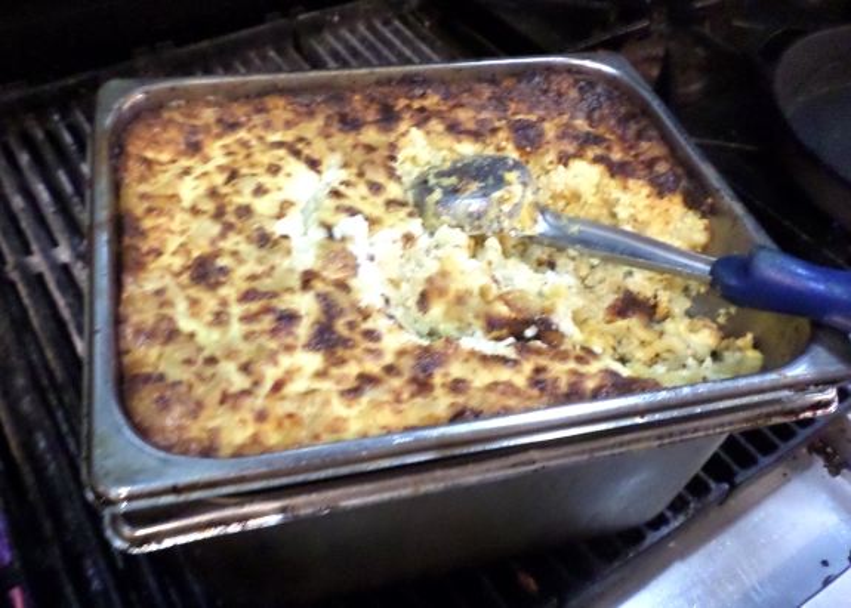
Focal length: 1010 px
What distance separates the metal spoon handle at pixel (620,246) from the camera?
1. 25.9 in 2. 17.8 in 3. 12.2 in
2. 17.8 in

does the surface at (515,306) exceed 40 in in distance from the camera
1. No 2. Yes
1. No

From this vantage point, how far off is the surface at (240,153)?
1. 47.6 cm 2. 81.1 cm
1. 47.6 cm

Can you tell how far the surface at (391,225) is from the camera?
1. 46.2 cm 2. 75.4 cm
1. 46.2 cm

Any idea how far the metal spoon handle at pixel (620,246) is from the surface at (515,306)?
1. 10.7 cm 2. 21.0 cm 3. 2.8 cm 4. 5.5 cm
4. 5.5 cm

